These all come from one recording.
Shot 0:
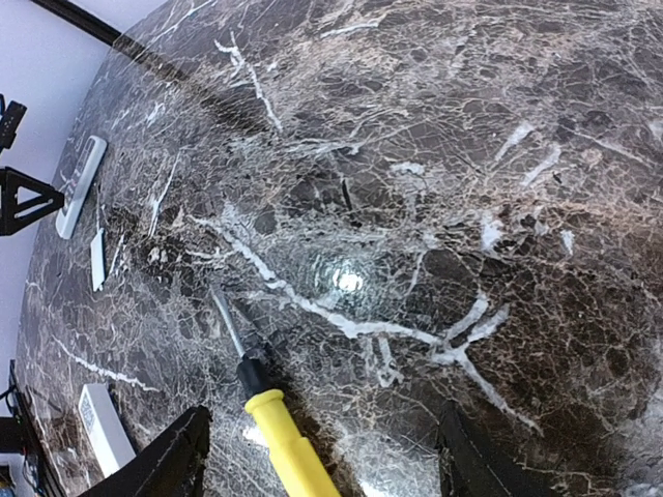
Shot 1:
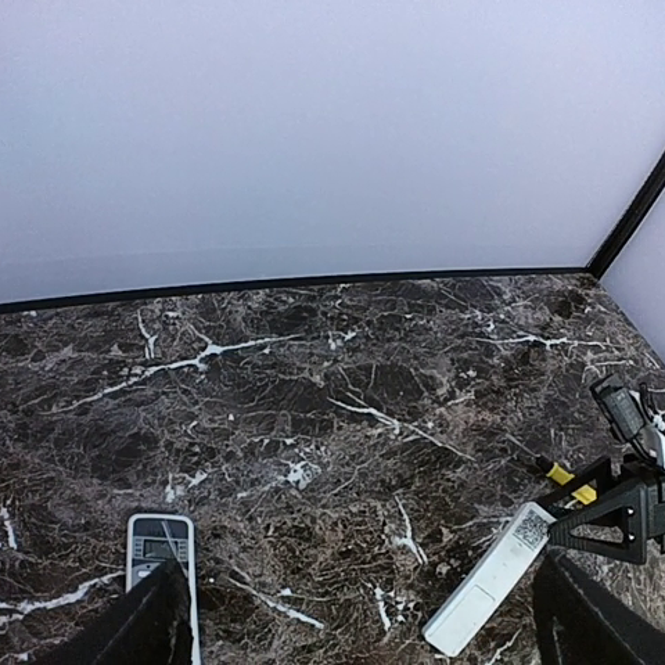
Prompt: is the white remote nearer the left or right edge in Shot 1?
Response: Right

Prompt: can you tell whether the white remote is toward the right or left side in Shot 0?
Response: Left

